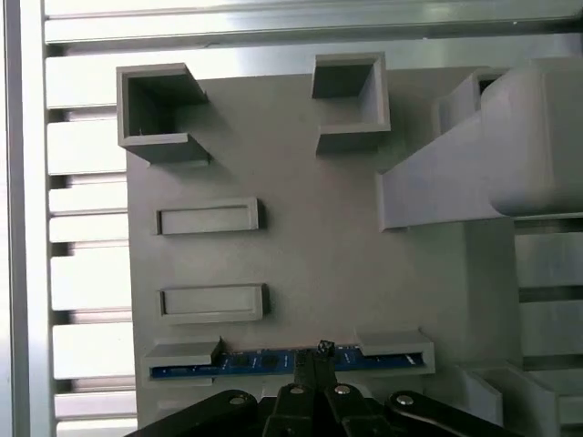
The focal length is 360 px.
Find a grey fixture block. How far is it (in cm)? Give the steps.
Location: (152, 91)
Edges: (160, 65), (164, 163)
Apparent size = √((164 − 160)² + (163 − 65)²) = 98 px
Physical size ≈ 5.1 cm
Depth = focal length × physical size ÷ apparent size = 360 × 5.1 ÷ 98 = 18.7 cm
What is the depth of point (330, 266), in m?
0.20
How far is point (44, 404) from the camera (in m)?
0.21
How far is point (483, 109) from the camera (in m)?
0.08
